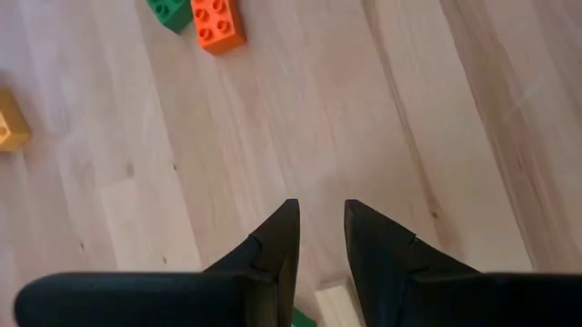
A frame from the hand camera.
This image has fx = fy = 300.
What planar nudge makes the fingers point straight at the orange block at pixel (216, 16)?
1. 6.9 centimeters to the right and 8.6 centimeters up 2. 6.9 centimeters to the left and 8.6 centimeters down 3. 6.9 centimeters to the right and 8.6 centimeters down 4. 6.9 centimeters to the left and 8.6 centimeters up
Answer: 4
Estimate how far the yellow block at pixel (15, 131) sits to the left or right of the gripper tips.
1. 29.6 centimeters to the left 2. 29.6 centimeters to the right
Answer: 1
In this picture, how far from the camera is the yellow block at pixel (15, 131)?
1. 29.9 centimeters 2. 55.6 centimeters 3. 16.1 centimeters 4. 103.4 centimeters
Answer: 1
